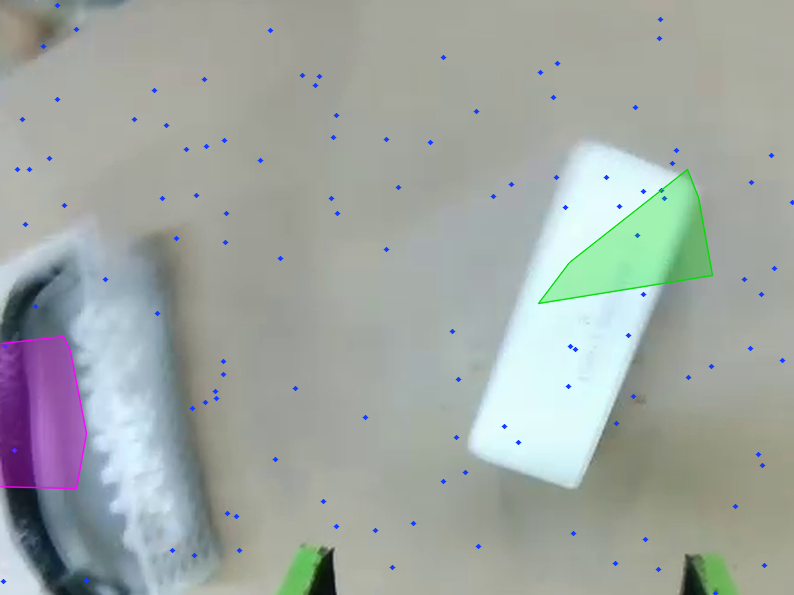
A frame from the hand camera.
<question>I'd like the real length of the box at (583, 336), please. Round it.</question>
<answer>Somewhere around 13 centimeters.</answer>
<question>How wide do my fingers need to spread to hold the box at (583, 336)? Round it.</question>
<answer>5 centimeters or so.</answer>
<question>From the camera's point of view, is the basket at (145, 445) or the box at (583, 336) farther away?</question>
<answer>The basket, I'd say.</answer>
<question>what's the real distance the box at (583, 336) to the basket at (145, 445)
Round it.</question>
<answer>Roughly 24 centimeters.</answer>
